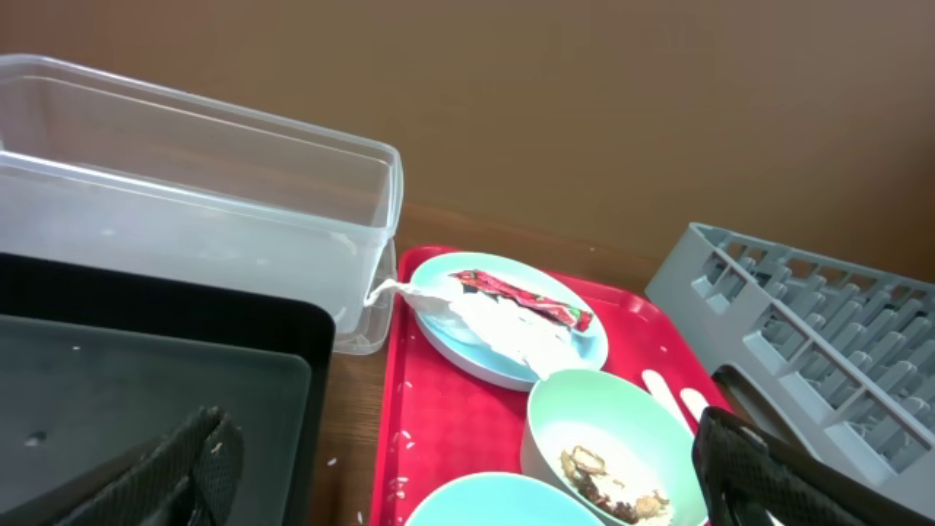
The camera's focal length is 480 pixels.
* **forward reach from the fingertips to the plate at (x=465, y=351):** 23.4 centimeters
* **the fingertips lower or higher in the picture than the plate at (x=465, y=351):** lower
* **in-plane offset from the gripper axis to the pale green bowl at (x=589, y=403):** 8.6 centimeters to the right; 16.6 centimeters down
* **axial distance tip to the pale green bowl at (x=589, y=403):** 19.0 centimeters
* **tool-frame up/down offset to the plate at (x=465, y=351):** 15.3 centimeters down
